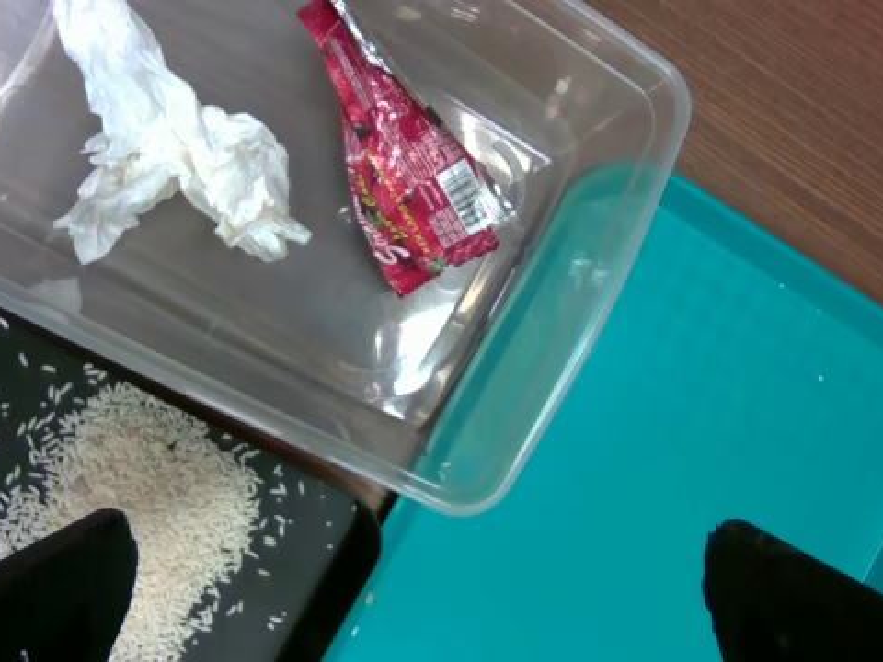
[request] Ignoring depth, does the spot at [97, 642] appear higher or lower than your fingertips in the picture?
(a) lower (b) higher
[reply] a
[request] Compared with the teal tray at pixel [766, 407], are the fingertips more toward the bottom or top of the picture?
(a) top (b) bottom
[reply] b
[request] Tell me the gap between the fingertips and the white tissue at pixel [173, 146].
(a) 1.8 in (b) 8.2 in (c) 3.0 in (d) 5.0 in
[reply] b
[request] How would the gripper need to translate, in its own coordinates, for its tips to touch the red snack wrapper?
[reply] Right 0.1 in; up 0.0 in; forward 8.3 in.
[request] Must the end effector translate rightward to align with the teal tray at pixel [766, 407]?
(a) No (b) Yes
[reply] b
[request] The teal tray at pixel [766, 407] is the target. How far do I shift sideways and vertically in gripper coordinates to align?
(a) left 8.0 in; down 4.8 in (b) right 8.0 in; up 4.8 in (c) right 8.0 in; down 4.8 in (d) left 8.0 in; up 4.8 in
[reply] c
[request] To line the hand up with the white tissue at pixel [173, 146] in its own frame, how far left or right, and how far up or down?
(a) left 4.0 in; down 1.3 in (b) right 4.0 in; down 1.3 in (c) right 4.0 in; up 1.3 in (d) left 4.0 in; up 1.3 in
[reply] d
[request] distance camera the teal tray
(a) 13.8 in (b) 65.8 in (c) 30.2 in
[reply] a
